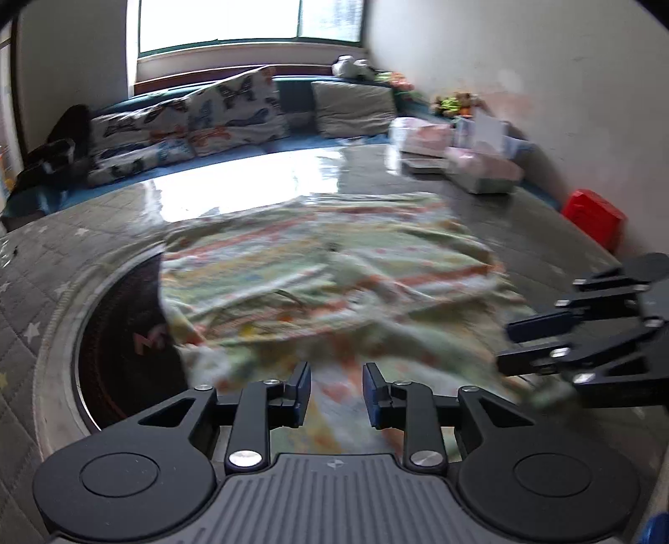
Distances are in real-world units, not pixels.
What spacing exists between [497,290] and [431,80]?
89.81 inches

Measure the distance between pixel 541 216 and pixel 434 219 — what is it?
252 mm

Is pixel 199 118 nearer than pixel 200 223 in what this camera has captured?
No

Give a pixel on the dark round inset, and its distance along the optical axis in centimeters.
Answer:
(122,347), 19.8 centimeters

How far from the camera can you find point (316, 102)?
5.593 ft

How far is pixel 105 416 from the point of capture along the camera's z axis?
155mm

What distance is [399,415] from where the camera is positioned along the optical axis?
9.7cm

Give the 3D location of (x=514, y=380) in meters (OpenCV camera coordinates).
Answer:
(0.128, 0.061, 0.191)

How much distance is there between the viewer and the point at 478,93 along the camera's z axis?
1.552 meters

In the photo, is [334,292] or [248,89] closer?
[334,292]

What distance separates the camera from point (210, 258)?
0.911 feet

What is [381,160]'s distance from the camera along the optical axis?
0.516 metres

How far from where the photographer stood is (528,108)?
129.8 centimetres

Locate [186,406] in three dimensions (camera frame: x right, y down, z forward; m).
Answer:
(-0.047, 0.035, 0.085)

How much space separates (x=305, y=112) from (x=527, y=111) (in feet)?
4.512

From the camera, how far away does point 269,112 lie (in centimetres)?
154.8

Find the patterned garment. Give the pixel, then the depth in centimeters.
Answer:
(326, 284), 26.1 centimeters

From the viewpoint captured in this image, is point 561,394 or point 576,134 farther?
point 576,134

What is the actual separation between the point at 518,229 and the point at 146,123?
172.7cm
